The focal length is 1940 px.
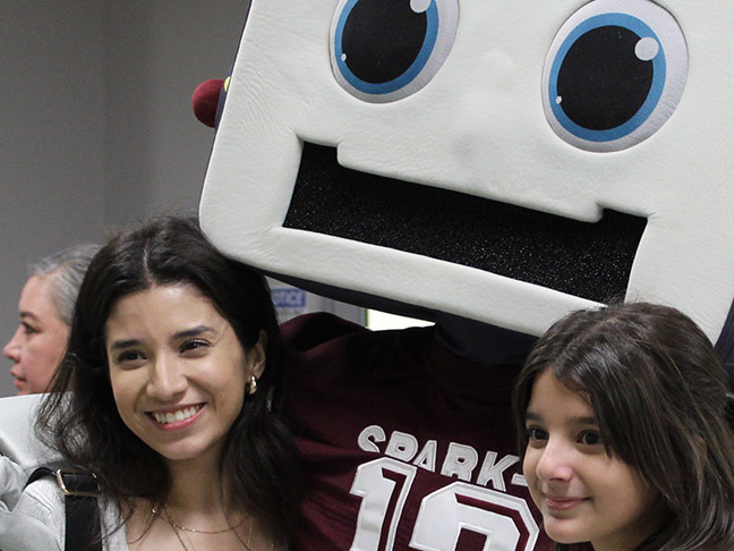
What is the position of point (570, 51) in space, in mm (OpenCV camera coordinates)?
(175, -192, 1669)

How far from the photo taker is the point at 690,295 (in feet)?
5.31

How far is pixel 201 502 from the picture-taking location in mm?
1931

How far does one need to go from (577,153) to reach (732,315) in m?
0.19

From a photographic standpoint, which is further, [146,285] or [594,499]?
[146,285]

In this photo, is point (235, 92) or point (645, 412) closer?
point (645, 412)

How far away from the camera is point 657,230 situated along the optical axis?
5.36 ft

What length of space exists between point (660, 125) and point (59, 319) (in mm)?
1378

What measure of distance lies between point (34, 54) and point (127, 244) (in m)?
5.30

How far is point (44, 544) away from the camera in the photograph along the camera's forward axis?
1.75 metres

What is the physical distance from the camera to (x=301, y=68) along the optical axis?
1781 mm

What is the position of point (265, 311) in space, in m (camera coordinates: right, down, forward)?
(-0.10, 0.04, 1.93)

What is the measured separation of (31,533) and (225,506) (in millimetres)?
237

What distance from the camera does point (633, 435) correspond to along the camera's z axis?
1.50 metres

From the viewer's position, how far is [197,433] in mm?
1842

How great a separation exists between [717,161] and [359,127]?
0.33m

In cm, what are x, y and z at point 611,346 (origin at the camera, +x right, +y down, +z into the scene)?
(19, 6, 151)

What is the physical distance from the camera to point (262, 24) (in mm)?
1799

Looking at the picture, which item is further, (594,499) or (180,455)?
(180,455)

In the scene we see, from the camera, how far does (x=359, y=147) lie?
68.7 inches

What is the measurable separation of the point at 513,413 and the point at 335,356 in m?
0.33
